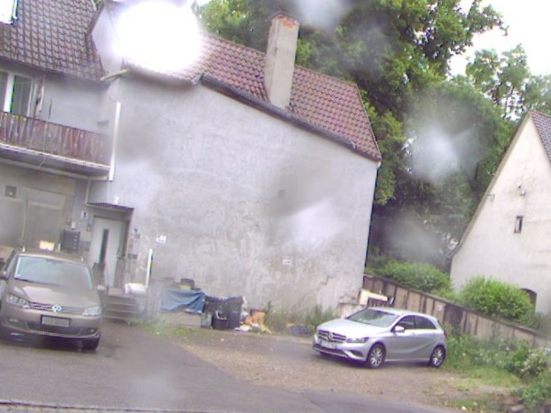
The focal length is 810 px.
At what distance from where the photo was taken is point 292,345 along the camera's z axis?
902 inches

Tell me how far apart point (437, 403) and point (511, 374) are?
4.22 m

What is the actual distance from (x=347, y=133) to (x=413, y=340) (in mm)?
10277

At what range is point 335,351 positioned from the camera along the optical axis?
1965cm

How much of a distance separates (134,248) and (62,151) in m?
3.40

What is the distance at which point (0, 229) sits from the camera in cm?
2509

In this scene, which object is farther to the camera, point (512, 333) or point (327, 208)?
point (327, 208)

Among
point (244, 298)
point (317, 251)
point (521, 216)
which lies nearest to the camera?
point (244, 298)

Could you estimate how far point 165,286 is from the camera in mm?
23325

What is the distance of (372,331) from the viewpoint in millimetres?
19769

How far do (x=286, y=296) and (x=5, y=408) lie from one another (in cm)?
1867

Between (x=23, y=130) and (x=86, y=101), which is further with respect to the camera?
(x=86, y=101)

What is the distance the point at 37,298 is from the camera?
15138 mm

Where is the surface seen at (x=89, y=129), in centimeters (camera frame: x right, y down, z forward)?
(-565, -220, 2633)

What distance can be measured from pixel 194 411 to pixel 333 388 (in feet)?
19.3

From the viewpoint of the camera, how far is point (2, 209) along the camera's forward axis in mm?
25158

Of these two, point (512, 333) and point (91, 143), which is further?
point (91, 143)

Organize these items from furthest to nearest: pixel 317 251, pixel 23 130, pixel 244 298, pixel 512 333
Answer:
pixel 317 251 → pixel 244 298 → pixel 23 130 → pixel 512 333

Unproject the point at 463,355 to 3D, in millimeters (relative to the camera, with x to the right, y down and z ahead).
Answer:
(5380, 4083, 22534)

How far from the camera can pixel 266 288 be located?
27154mm

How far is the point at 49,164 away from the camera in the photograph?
2528 cm

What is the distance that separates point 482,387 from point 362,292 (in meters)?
13.4

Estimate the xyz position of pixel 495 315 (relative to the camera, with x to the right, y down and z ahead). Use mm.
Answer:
(6608, 3136, 23695)
